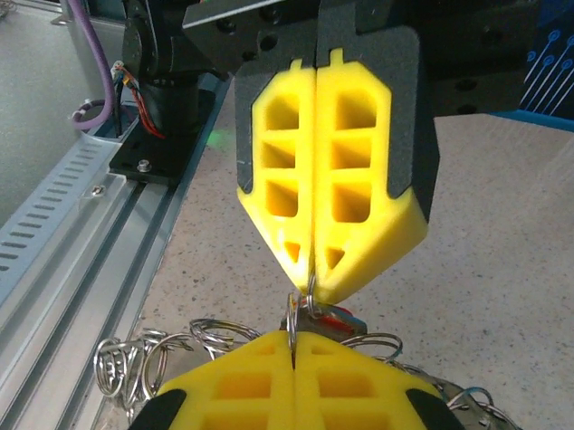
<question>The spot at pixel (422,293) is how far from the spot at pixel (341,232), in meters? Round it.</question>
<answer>My estimate is 0.26 m.</answer>
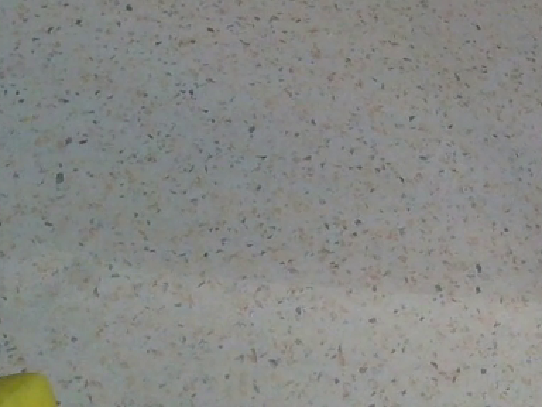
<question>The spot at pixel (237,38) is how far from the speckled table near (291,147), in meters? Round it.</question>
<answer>My estimate is 0.07 m.</answer>
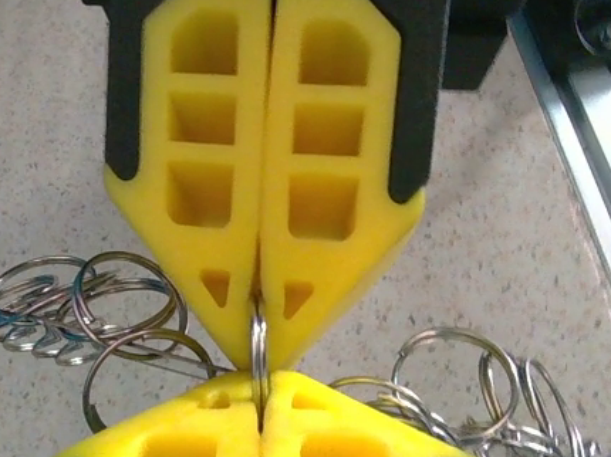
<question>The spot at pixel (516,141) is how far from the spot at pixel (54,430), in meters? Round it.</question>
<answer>My estimate is 0.32 m.</answer>
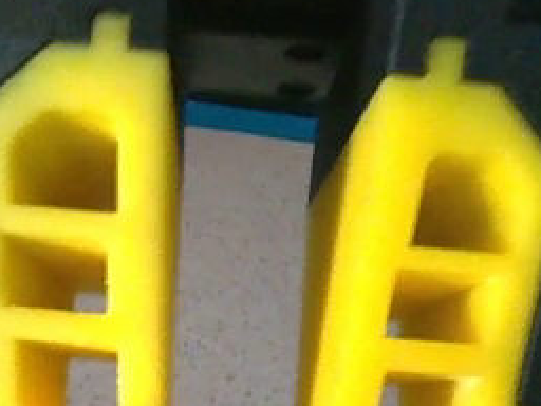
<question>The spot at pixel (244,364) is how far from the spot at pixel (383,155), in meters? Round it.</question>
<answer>My estimate is 0.35 m.</answer>
